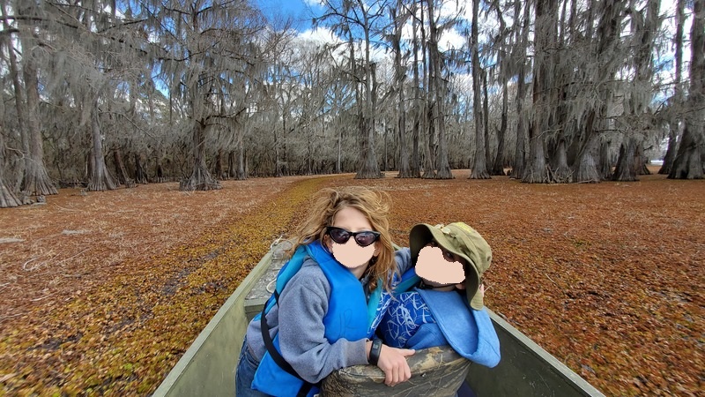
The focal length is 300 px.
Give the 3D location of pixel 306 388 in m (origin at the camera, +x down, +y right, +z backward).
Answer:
(0.70, -0.17, -1.09)

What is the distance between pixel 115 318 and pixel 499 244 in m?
4.73

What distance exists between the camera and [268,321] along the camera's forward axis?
123cm

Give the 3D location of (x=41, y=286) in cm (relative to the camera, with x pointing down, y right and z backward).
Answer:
(102, -362, -345)

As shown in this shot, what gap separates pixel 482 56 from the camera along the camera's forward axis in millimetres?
16797

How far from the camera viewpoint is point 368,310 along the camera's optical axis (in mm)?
1222

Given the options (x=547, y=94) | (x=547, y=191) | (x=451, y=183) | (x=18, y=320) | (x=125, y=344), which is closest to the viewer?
(x=125, y=344)

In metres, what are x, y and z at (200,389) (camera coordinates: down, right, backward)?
(0.92, -0.73, -1.42)

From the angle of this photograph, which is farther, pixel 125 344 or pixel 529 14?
pixel 529 14

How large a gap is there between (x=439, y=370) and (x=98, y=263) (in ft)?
16.5

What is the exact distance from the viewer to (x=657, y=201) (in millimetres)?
7680

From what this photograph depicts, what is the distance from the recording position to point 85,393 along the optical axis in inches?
71.9

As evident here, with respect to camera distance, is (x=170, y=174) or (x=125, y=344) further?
(x=170, y=174)

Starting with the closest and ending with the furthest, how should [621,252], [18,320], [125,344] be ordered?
1. [125,344]
2. [18,320]
3. [621,252]

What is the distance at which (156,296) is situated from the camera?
3.09 meters

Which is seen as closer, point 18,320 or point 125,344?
point 125,344

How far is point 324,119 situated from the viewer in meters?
33.9

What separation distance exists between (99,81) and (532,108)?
16.5 m

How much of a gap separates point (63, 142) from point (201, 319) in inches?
1106

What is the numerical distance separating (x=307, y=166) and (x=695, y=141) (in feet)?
117

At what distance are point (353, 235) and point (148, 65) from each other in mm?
14850

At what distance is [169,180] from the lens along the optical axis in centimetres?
2903

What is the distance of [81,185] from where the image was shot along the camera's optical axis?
2103 cm
